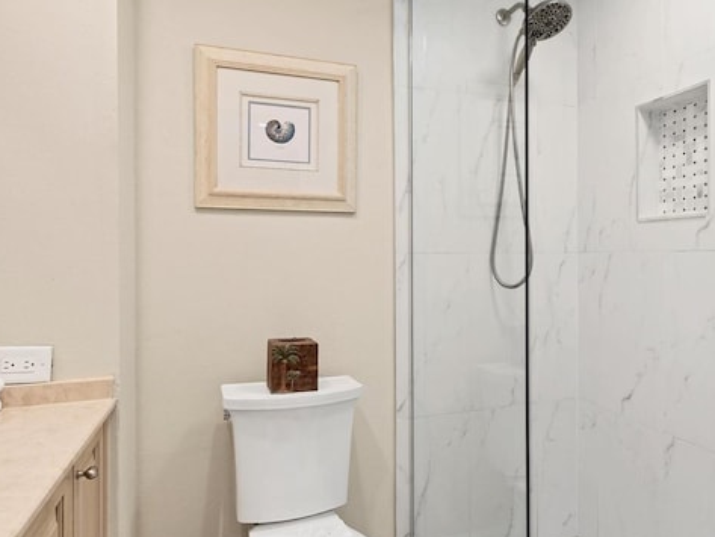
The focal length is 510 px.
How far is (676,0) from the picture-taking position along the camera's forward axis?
67.4 inches

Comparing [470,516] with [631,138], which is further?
[631,138]

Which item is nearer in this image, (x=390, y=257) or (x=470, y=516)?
(x=470, y=516)

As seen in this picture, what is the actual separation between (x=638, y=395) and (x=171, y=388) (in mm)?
1701

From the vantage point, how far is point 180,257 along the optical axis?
1.79 metres

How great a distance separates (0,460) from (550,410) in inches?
76.4

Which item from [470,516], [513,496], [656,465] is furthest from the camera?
[656,465]

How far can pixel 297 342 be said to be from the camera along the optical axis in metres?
1.69

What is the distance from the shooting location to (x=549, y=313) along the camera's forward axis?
7.21ft

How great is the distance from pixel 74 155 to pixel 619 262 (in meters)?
1.91

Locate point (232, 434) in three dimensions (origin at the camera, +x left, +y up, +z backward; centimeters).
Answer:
(43, -58, -182)

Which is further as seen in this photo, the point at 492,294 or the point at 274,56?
the point at 274,56

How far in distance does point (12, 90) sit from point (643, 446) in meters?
2.31

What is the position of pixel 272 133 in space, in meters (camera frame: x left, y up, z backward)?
(0.30, 0.48, -1.86)

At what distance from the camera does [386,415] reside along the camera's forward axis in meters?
1.99

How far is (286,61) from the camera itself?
1.86 m

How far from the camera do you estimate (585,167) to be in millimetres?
2165

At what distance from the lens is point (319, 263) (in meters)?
1.91

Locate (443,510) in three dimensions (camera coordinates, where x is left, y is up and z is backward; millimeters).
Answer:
(-293, -815, -1720)

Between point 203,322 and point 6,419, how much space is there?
25.2 inches

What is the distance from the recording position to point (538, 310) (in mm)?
2184

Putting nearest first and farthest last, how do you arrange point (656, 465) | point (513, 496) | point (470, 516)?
point (513, 496), point (470, 516), point (656, 465)

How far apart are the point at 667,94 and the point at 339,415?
1.61 meters
